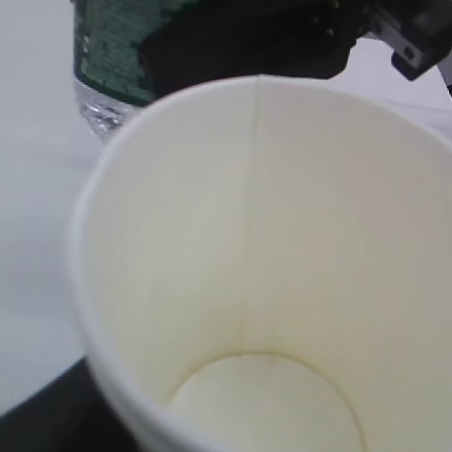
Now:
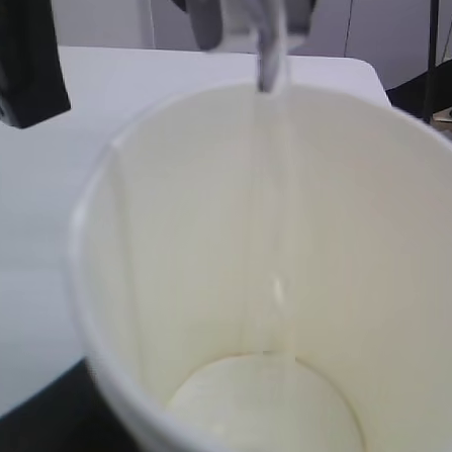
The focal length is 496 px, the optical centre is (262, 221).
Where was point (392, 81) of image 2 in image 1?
hidden
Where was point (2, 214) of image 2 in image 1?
[79, 148]
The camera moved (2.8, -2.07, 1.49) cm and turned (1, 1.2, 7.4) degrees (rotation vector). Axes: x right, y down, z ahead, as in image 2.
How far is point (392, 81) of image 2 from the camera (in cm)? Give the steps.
Same point in image 1: hidden, so can't triangulate
Depth ~ 203.0 cm
